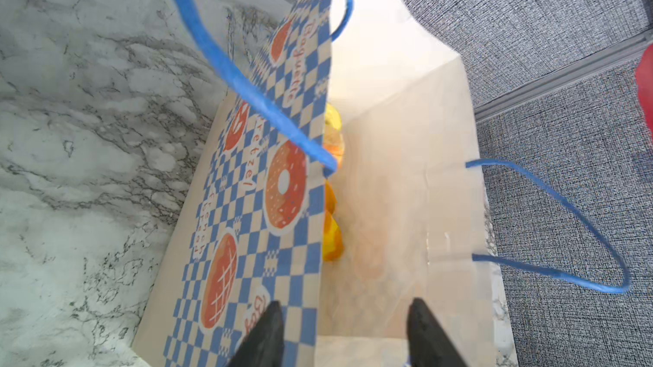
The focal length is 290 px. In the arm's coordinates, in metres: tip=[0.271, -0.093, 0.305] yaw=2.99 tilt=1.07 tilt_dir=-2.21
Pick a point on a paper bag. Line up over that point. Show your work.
Paper bag: pixel (241, 260)
Spot straight below the gripper: (296, 305)
Gap right in the picture ≈ 0.001 m
Gap up in the picture ≈ 0.019 m
Picture right, in the arm's axes = (cos(yaw), sin(yaw)) = (cos(2.99), sin(2.99)) = (-0.989, 0.151)
Picture up, in the arm's axes = (-sin(yaw), cos(yaw)) = (-0.151, -0.989)
Move = gap right * picture right + gap up * picture up = 0.001 * (-0.989, 0.151) + 0.019 * (-0.151, -0.989) = (-0.004, -0.019) m
New position = tip + move = (0.271, -0.093) + (-0.004, -0.019) = (0.267, -0.112) m
Length of the move = sqrt((-0.004)^2 + (-0.019)^2) = 0.019 m
Lined up before the move (within 0.02 m)? 0.019 < 0.02, so yes
